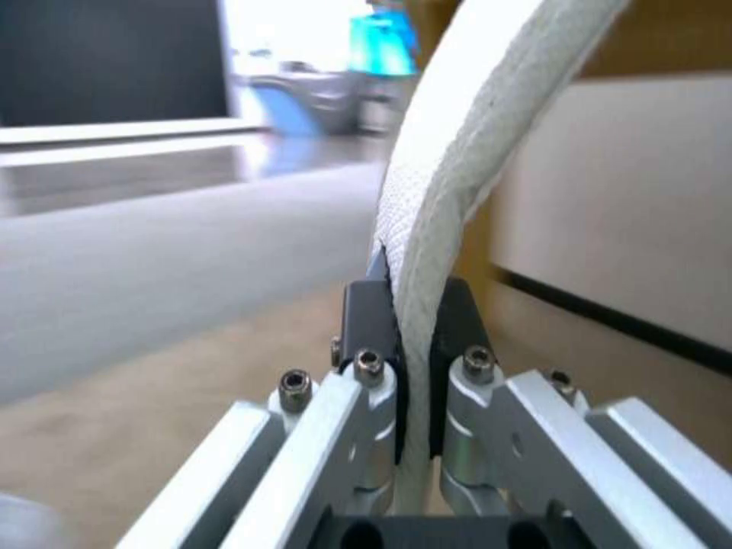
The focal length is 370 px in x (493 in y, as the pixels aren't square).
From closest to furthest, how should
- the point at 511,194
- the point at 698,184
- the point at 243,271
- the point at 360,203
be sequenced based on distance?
the point at 698,184 → the point at 511,194 → the point at 243,271 → the point at 360,203

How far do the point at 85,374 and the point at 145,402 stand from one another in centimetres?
26.8

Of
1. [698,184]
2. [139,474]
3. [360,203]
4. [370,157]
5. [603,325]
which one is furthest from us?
[370,157]

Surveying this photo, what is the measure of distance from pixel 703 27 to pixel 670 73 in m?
0.164

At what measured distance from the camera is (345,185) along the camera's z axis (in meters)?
3.045

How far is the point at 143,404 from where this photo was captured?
92.0cm

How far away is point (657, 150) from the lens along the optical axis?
3.304 feet

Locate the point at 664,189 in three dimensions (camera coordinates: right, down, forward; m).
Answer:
(0.837, -0.176, 1.007)

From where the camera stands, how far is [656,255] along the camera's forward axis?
104.3 centimetres

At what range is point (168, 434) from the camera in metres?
0.830

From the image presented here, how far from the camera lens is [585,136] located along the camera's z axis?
45.22 inches

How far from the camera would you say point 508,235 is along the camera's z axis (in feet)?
4.559

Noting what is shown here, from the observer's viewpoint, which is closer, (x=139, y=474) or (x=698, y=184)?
(x=139, y=474)

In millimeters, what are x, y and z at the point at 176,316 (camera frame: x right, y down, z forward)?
(-670, 113, 1291)

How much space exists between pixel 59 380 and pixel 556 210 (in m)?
1.569

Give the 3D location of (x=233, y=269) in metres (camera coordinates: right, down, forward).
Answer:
(-0.584, -0.013, 1.618)

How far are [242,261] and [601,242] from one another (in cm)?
142.3

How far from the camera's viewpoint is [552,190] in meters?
1.254

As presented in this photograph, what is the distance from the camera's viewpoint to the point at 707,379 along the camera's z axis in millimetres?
904

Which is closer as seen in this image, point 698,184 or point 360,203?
point 698,184

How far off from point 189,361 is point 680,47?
51.06 inches

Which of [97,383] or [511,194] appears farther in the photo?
[511,194]

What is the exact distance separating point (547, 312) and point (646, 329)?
0.878ft
